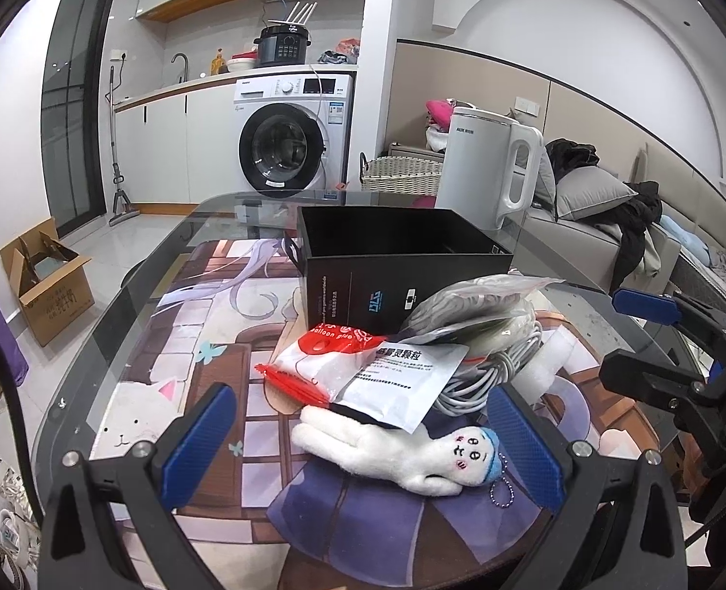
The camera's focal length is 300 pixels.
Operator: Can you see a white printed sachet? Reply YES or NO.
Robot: YES
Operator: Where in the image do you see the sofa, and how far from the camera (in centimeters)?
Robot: 571,243, 114.2 cm
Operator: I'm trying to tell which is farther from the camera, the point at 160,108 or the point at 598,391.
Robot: point at 160,108
